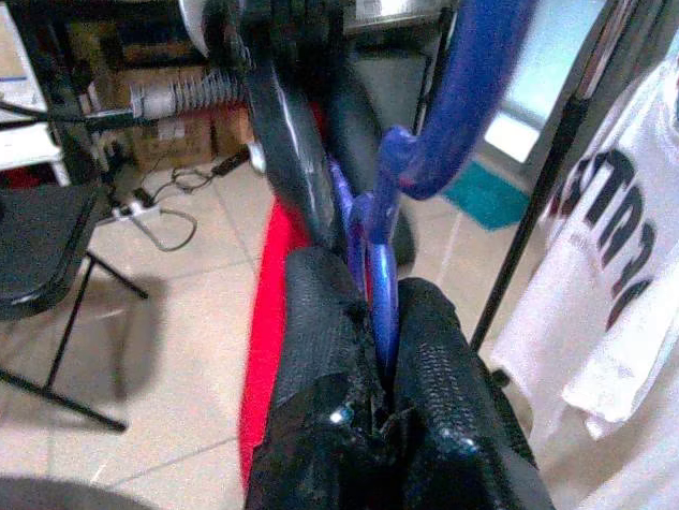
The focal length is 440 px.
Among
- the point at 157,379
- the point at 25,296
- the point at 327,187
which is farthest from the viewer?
the point at 157,379

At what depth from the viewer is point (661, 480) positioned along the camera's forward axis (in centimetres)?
46.9

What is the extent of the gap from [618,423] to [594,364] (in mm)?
63

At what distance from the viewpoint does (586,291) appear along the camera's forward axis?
59.2 cm

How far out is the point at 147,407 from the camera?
3.162ft

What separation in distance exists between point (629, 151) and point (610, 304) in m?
0.194

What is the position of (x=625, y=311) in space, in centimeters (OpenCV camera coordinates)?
(29.5, 5.9, 44.5)

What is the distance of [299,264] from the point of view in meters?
0.088

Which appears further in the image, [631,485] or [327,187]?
[631,485]

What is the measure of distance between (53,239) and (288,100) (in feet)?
2.781

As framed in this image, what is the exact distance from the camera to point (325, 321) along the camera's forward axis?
0.070 meters

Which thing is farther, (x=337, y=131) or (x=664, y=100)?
(x=664, y=100)

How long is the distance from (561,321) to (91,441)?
932 mm

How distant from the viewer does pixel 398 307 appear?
0.258 ft

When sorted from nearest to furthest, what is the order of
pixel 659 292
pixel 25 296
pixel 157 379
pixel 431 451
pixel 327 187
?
pixel 431 451 < pixel 327 187 < pixel 659 292 < pixel 25 296 < pixel 157 379

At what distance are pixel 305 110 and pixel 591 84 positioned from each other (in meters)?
0.550

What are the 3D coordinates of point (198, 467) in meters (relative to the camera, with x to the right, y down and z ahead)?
(-0.281, 0.425, 0.865)

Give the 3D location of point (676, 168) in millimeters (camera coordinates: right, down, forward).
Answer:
(342, -88, 438)

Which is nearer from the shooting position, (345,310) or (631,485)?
(345,310)

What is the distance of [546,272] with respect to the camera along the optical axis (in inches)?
26.30

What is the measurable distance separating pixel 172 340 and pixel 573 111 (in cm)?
100.5

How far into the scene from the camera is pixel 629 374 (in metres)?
0.430

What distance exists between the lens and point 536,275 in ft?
2.250
